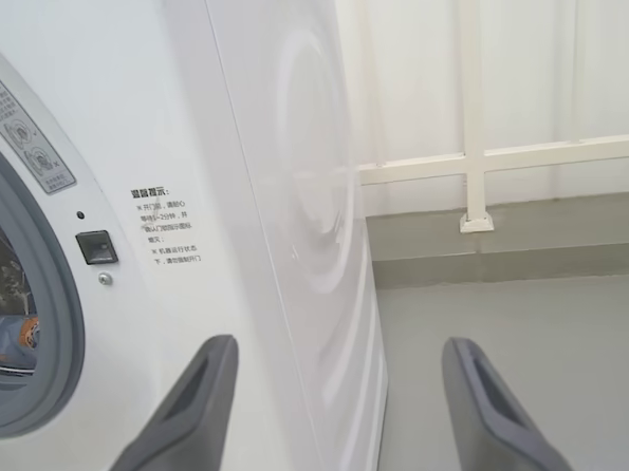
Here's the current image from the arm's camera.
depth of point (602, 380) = 0.737 m
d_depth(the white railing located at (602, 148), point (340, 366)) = 0.465 m
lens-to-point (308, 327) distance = 0.410 m
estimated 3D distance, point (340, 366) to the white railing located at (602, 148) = 0.758 m
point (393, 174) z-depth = 1.037 m
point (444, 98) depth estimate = 1.011 m
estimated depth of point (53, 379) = 0.386 m
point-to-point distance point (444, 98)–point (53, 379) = 0.856 m
